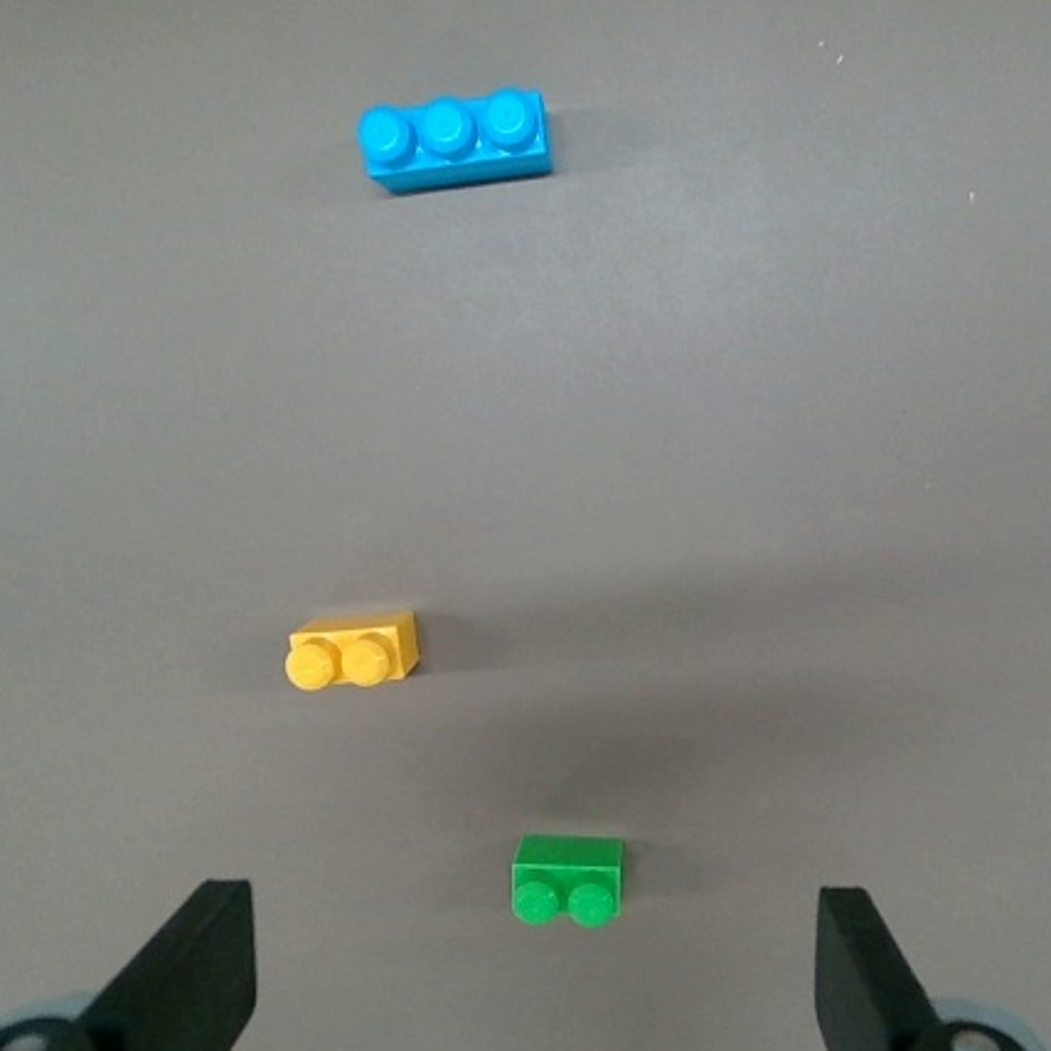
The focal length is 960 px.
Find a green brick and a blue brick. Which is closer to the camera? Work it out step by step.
Green brick: at (569, 877), depth ≈ 54.6 cm
Blue brick: at (449, 141), depth ≈ 47.7 cm
Comparison: 47.7 < 54.6
Closer to the camera: blue brick
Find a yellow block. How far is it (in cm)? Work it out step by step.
Pixel: (343, 651)
Opposite edges: (287, 657), (417, 646)
Apparent size = √((417 − 287)² + (657 − 646)²) = 130 px
Real size ≈ 7.1 cm
Depth = focal length × real size ÷ apparent size = 960 × 7.1 ÷ 130 = 52.4 cm
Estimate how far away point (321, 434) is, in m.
0.555
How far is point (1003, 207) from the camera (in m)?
0.516
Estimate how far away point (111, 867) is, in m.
0.607
